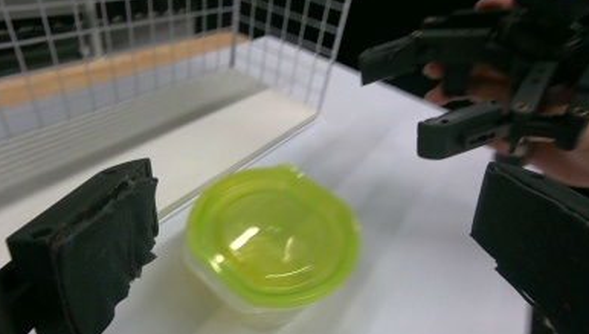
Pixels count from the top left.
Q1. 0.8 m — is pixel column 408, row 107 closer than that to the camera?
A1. Yes.

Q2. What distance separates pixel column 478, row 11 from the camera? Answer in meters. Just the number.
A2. 0.228

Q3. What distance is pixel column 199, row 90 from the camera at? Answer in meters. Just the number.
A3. 0.405

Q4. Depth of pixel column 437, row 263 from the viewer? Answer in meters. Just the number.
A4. 0.291

